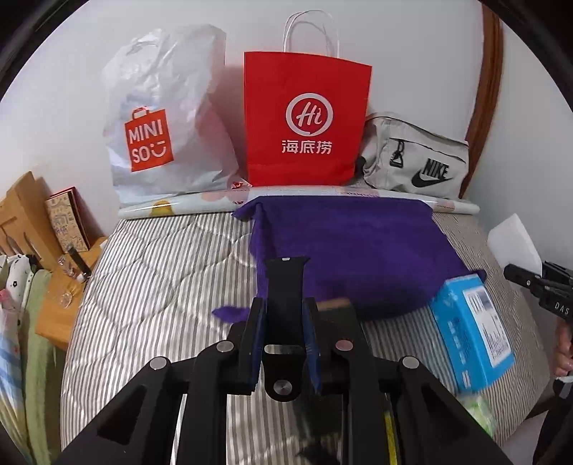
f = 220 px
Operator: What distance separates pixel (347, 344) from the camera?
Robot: By my estimate, pixel (347, 344) is 7.7 cm from the camera.
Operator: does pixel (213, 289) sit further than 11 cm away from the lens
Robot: Yep
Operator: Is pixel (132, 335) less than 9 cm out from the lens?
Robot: Nope
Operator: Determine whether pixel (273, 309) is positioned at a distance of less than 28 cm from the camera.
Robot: Yep
